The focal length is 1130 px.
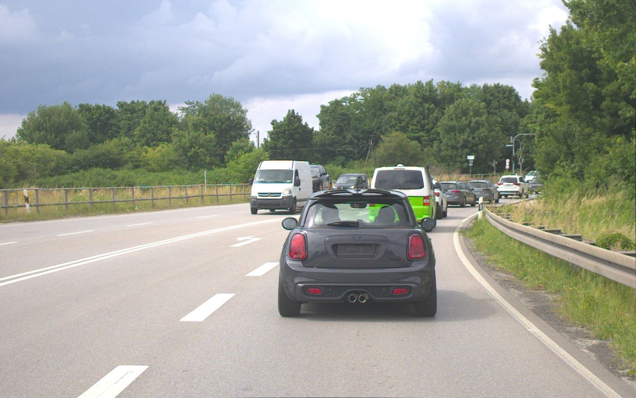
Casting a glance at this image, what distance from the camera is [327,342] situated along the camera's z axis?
1070cm

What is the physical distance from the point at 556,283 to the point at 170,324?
6194 millimetres

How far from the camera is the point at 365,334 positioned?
11253 millimetres

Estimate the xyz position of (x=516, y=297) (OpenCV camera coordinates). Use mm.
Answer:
(2603, 1319, 14735)

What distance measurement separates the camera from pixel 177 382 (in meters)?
8.57

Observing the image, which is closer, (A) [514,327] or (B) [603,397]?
(B) [603,397]

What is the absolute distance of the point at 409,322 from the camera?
12.1m

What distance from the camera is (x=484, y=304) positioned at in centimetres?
1394

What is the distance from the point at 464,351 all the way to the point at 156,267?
1072 cm

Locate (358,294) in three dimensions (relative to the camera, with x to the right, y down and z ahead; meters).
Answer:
(0.44, 1.00, 11.58)

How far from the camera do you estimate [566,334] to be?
1120 centimetres

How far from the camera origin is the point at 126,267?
1985 centimetres

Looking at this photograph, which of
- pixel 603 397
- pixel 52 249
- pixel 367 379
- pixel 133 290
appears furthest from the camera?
pixel 52 249

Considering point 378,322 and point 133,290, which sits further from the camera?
point 133,290

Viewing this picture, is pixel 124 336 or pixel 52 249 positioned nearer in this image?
pixel 124 336

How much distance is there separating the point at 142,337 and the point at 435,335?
9.42 ft

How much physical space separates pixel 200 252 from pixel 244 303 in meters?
9.93

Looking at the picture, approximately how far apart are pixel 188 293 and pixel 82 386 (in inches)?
277

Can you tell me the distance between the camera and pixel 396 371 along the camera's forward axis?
9.06 metres

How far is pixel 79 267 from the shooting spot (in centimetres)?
1964

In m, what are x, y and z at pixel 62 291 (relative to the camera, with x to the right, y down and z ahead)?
(-3.47, 1.31, 15.56)

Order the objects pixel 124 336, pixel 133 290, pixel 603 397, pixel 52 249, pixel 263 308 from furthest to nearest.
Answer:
pixel 52 249 > pixel 133 290 > pixel 263 308 > pixel 124 336 > pixel 603 397

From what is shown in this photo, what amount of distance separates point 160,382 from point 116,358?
1.25 m
